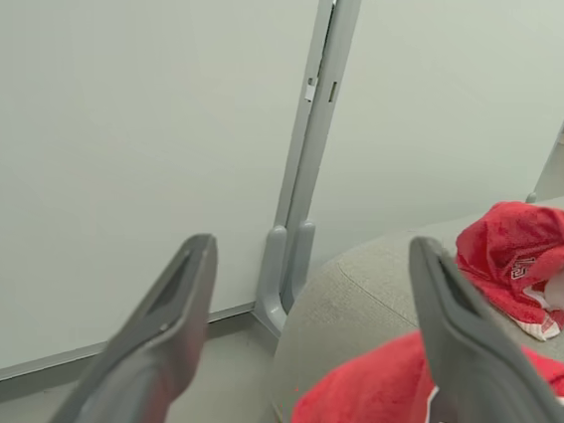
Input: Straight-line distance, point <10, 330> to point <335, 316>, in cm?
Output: 42.7 cm
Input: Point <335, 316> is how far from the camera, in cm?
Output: 54.9 cm
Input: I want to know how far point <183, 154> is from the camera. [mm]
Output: 685 mm
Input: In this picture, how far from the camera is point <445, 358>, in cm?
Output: 8.3 cm
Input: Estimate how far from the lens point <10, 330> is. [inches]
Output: 25.0 in
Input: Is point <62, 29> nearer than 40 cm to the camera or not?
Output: no
